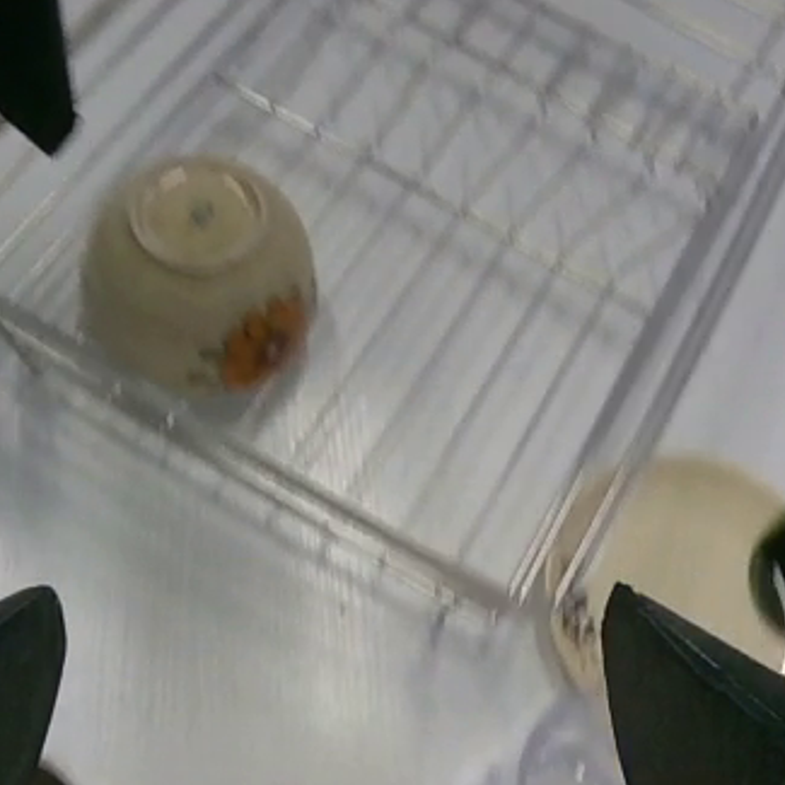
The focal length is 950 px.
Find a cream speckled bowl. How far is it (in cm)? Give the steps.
Pixel: (201, 271)
Edges: (199, 155), (199, 394)
Size in pixels = 394 - 155 = 239 px
Actual size ≈ 10.8 cm
Distance = focal length * actual size / size in pixels = 950 * 10.8 / 239 = 42.9 cm
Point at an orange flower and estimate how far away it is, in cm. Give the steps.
Pixel: (271, 332)
Edges: (224, 380), (301, 303)
Size in pixels = sqrt((301 - 224)^2 + (380 - 303)^2) = 109 px
Actual size ≈ 5.1 cm
Distance = focal length * actual size / size in pixels = 950 * 5.1 / 109 = 44.4 cm
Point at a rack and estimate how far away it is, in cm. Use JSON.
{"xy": [532, 126], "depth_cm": 58.4}
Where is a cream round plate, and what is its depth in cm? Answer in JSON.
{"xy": [706, 537], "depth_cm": 48.7}
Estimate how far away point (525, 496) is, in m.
0.489
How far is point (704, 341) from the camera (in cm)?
53.3
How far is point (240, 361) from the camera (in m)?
0.438
